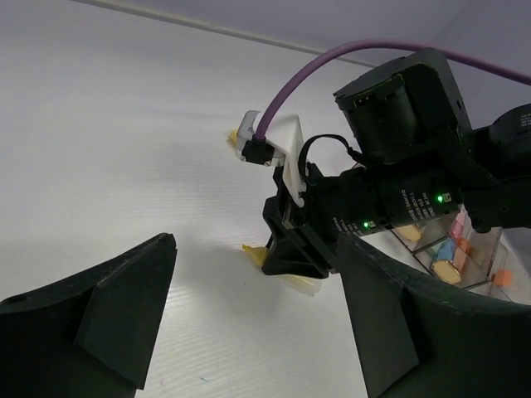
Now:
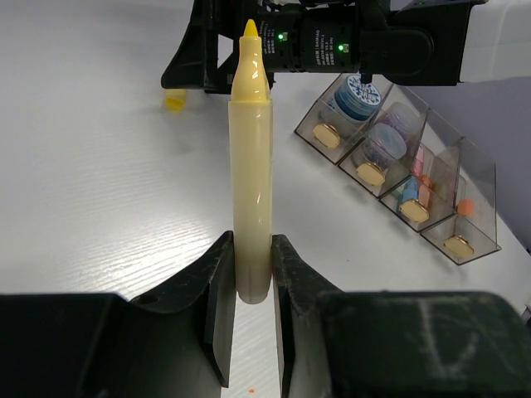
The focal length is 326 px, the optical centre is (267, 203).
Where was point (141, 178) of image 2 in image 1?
[204, 201]
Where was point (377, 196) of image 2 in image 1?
[411, 250]
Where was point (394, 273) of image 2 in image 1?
hidden
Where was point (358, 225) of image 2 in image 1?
hidden
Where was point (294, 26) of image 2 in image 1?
moved
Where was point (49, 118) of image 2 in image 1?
[141, 141]
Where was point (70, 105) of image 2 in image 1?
[157, 132]
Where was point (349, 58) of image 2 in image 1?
moved
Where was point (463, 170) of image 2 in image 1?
[505, 239]
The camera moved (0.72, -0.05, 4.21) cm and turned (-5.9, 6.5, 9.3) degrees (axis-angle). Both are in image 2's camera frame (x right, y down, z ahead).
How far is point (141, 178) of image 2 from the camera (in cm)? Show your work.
Same point in image 1: (204, 201)
Lens distortion: small
Without the rotation = (204, 201) rotated by (5.9, -6.5, -9.3) degrees = (162, 181)
Shift in x = 162 − 141 = 21 px
Pixels from centre = 162 − 267 = -105 px
Depth = (focal length × move right − pixels from centre × move ahead) ÷ shift = (326 × 0.72 − (-105) × 4.21) ÷ 21 = (234.72 − (-442.05)) ÷ 21 = 676.77 ÷ 21 = 32.2 cm
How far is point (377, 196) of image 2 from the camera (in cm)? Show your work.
Same point in image 1: (411, 250)
Lens distortion: small
Without the rotation = (411, 250) rotated by (5.9, -6.5, -9.3) degrees = (371, 195)
Shift in x = 371 − 377 = -6 px, too small to triangulate
Estimated depth ≈ 46.2 cm
